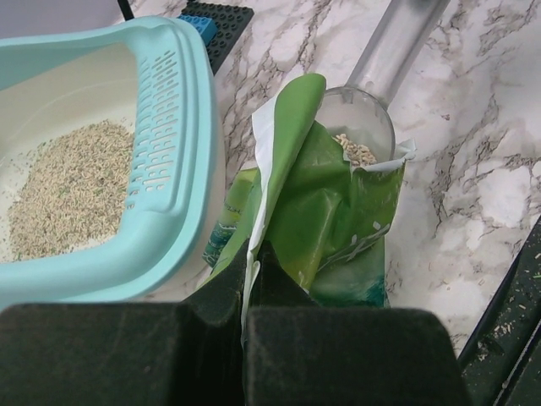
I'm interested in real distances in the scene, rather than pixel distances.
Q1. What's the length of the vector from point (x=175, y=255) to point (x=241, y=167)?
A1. 15.6 centimeters

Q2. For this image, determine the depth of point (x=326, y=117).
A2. 17.8 centimeters

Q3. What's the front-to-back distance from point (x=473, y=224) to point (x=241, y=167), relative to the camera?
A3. 10.2 centimeters

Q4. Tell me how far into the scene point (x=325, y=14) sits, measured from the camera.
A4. 43.5 centimeters

